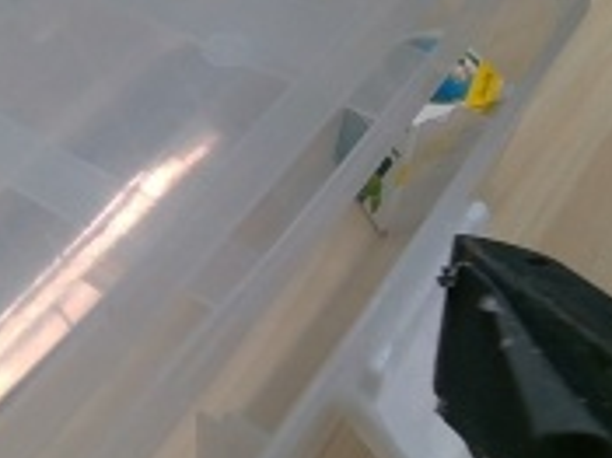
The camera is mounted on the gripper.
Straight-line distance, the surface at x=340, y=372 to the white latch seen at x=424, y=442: 4.1 cm.
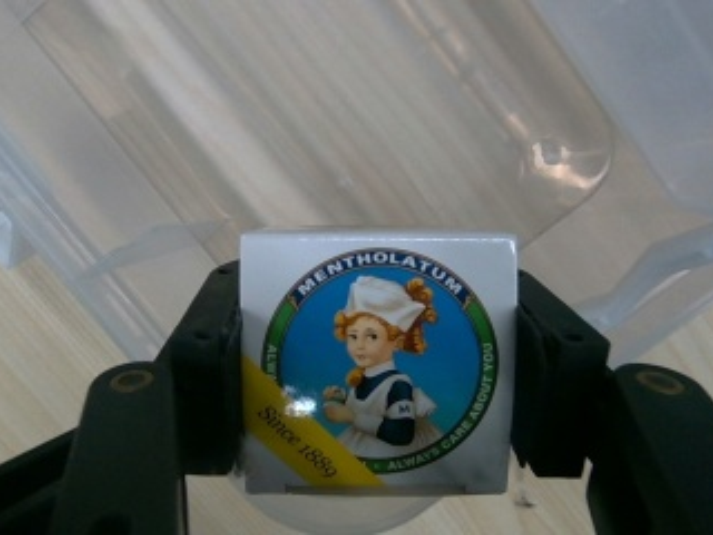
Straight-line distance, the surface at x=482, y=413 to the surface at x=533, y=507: 19.6 cm.
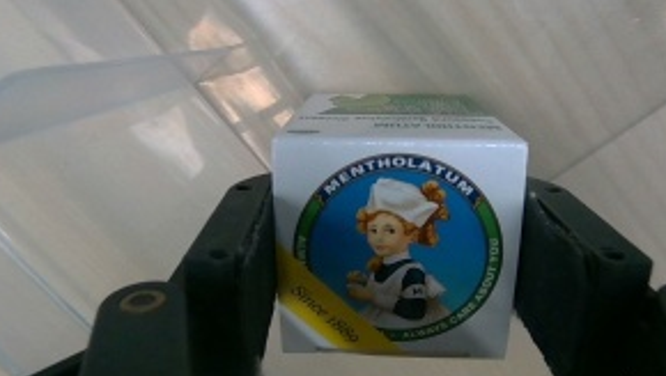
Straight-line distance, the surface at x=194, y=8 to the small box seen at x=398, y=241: 10.3 cm.
